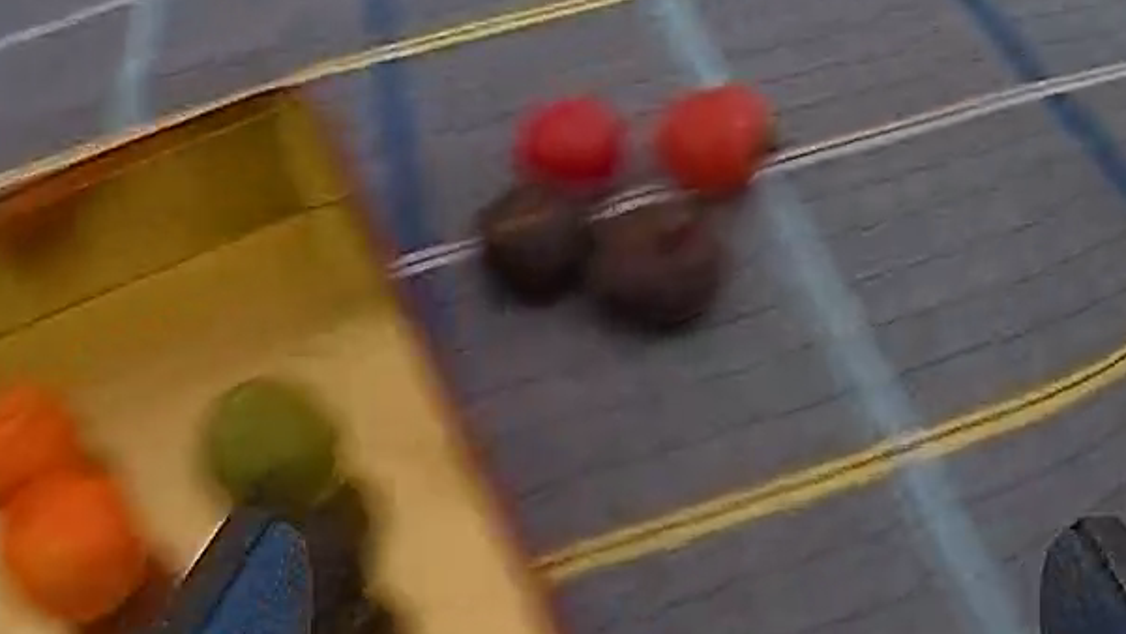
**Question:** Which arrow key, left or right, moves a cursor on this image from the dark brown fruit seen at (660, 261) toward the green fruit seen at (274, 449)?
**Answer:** left

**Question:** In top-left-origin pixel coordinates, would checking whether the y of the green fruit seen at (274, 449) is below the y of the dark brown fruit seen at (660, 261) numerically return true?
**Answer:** no

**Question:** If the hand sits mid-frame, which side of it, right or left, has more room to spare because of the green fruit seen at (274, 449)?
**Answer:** right

